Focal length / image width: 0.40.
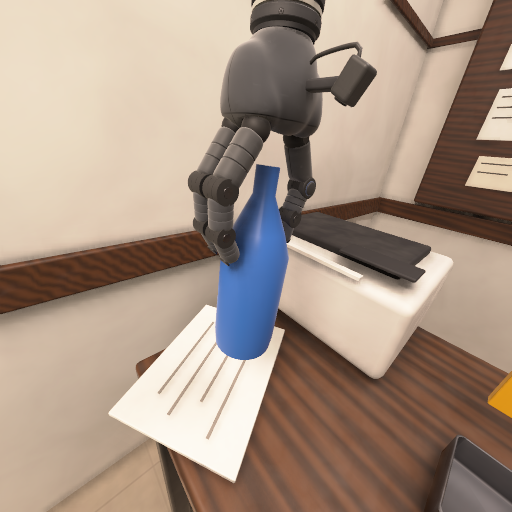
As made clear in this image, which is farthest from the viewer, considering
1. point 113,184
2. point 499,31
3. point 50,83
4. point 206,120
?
point 499,31

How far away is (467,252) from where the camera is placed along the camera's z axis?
4.137ft

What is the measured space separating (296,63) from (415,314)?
0.381 metres

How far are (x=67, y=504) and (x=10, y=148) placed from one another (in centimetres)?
109.8

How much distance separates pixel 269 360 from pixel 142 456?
0.863 metres

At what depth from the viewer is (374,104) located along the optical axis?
106.1 centimetres

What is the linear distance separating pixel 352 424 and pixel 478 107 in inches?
59.25

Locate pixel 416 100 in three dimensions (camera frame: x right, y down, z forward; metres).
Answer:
(0.921, -0.892, 1.271)

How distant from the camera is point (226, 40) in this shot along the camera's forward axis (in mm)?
537

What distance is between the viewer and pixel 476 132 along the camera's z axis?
3.538ft

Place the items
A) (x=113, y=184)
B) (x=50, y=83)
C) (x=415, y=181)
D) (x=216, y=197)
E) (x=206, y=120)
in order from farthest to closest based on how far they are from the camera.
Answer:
1. (x=415, y=181)
2. (x=206, y=120)
3. (x=113, y=184)
4. (x=50, y=83)
5. (x=216, y=197)

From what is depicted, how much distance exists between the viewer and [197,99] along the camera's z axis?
21.45 inches

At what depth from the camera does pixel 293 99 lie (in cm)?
18.3

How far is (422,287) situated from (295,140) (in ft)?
1.176

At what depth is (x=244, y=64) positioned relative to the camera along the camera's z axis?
0.166 metres

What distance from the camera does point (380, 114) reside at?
113.2 cm

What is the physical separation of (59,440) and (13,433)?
136 mm

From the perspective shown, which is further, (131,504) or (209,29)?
(131,504)

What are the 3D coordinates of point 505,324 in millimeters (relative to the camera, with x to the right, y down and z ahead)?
(1368, 375, 1214)

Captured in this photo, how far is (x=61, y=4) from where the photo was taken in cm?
35.9

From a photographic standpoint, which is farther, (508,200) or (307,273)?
(508,200)

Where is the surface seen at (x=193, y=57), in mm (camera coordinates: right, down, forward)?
(-143, -453, 506)

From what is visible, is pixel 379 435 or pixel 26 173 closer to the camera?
pixel 379 435
